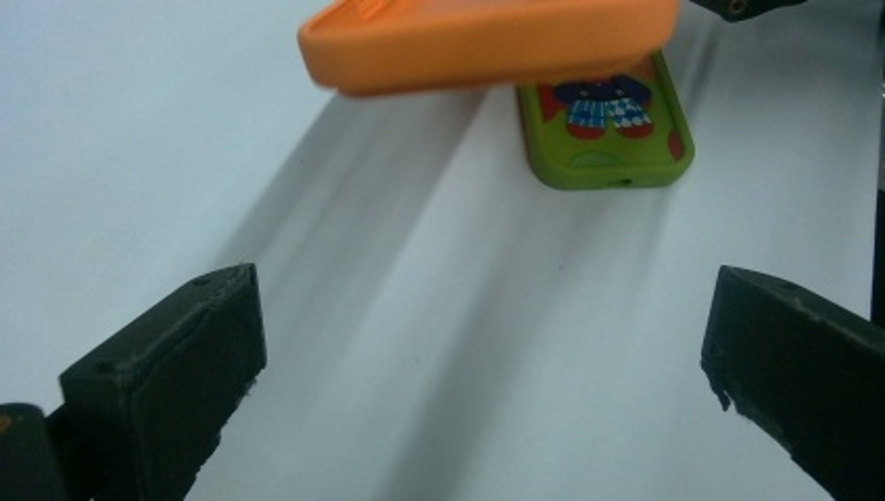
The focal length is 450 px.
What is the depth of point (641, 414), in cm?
17.7
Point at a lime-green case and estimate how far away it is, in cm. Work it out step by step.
Location: (604, 126)
Edges: (529, 152), (681, 114)
Size in pixels = sqrt((681 - 529)^2 + (152 - 114)^2) = 157 px
Physical size: about 7.7 cm
Depth = focal length * physical size / size in pixels = 450 * 7.7 / 157 = 22.1 cm
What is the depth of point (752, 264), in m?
0.204
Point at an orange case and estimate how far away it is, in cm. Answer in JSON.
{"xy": [443, 57], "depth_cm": 12.8}
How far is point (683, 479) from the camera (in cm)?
17.0
